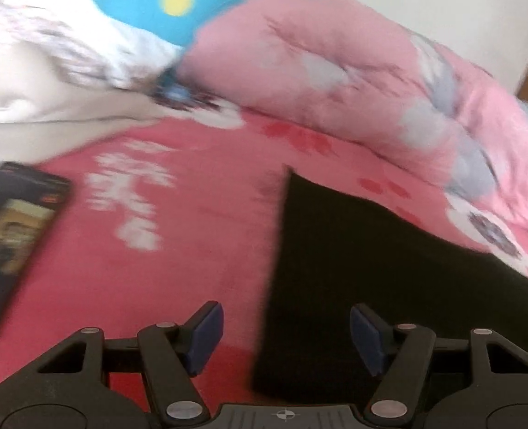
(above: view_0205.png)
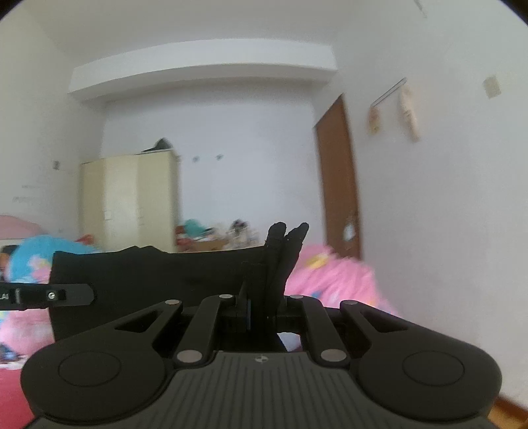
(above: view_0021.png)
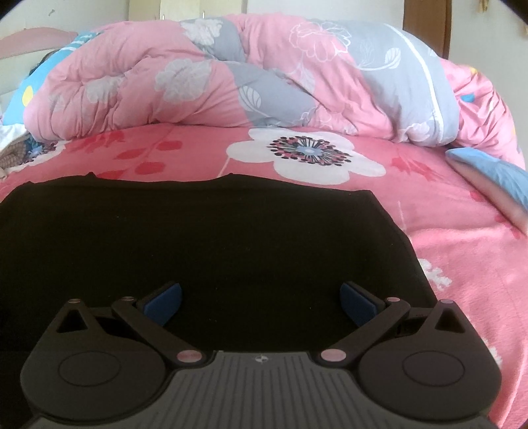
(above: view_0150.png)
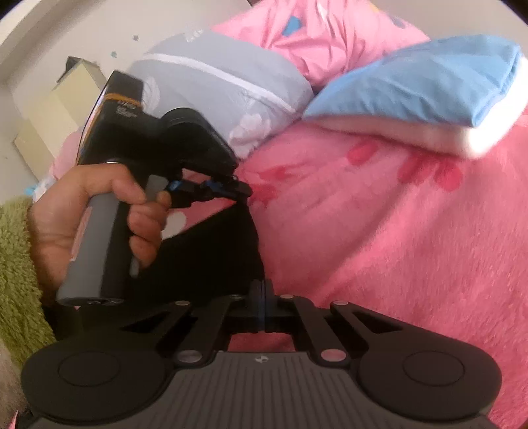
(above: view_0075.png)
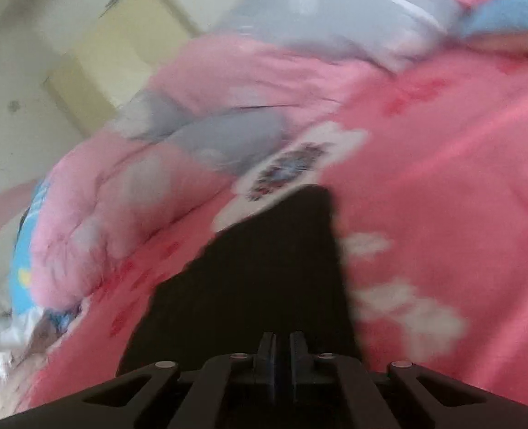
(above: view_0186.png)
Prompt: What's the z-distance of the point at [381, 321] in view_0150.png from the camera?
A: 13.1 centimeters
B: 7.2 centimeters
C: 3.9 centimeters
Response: B

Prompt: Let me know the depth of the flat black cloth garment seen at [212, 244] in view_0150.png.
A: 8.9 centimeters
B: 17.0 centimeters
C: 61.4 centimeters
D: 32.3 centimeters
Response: B

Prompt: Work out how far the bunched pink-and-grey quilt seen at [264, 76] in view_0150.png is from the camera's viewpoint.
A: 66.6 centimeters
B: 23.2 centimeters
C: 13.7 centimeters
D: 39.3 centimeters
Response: D

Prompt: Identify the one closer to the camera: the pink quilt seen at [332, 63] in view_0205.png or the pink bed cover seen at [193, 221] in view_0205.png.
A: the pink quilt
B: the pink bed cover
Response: B

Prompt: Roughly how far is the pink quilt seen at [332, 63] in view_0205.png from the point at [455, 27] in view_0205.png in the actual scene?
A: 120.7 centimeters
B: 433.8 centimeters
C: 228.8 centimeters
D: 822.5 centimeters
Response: C

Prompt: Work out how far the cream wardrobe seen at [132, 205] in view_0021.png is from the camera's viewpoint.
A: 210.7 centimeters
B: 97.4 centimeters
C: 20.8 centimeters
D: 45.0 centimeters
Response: A

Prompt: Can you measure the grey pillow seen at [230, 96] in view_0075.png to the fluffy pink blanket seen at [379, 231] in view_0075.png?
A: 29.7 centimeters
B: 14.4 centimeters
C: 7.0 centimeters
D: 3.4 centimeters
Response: A

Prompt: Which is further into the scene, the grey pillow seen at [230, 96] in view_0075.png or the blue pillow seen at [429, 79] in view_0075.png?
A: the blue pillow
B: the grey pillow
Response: B

